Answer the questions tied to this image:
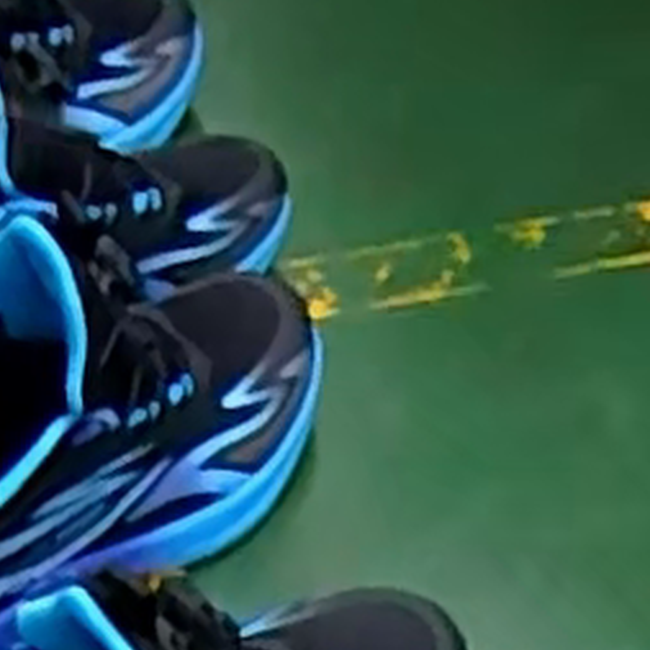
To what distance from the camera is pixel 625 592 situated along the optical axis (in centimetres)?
64.9

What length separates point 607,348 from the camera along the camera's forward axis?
0.74 meters

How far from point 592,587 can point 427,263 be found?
0.18 meters

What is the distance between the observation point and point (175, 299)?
680mm

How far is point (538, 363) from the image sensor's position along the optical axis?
735 millimetres

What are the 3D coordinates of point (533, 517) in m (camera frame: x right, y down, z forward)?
(0.082, 0.076, 0.674)

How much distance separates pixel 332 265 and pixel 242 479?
0.16 m

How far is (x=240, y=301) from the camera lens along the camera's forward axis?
26.84 inches

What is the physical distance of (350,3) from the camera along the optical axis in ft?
3.23

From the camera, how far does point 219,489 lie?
0.63m

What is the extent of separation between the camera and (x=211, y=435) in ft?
2.06

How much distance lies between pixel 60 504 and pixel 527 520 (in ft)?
0.65

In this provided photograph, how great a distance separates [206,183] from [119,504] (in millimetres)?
188

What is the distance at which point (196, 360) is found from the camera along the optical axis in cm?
64.3

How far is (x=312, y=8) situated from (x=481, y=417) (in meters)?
0.35

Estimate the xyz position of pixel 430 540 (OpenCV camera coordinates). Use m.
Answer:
(0.041, 0.084, 0.663)

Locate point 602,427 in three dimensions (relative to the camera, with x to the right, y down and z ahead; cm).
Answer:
(11.6, 4.3, 71.6)

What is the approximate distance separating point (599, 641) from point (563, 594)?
24 mm
